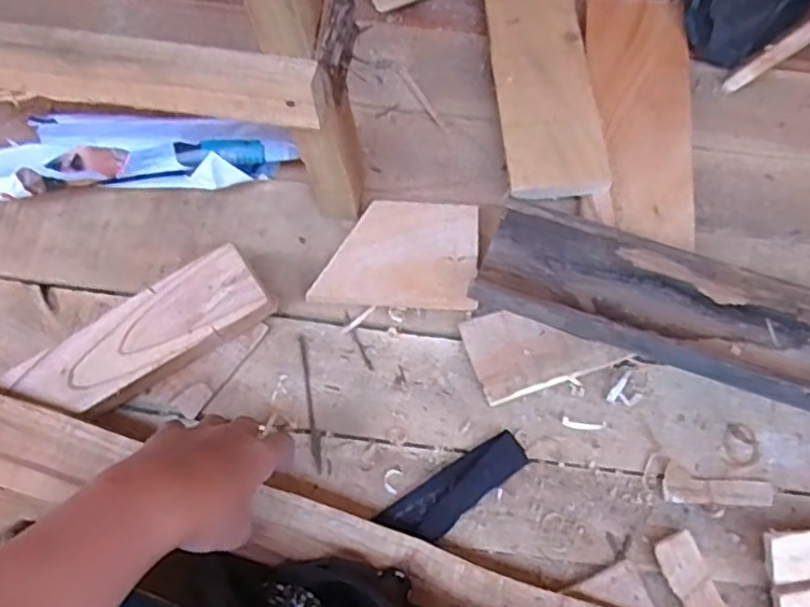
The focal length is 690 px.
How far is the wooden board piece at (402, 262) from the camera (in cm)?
58.3
